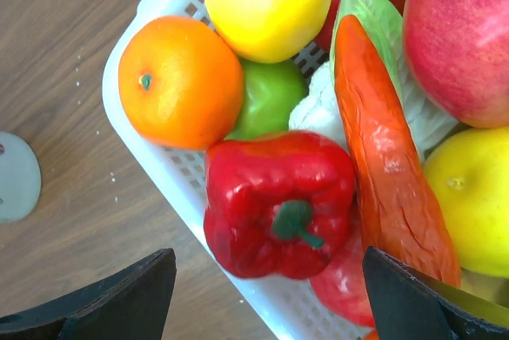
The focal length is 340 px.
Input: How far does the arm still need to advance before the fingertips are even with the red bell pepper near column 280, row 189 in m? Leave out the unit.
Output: 0.020
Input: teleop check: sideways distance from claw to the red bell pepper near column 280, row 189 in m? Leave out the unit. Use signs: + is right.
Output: +0.005
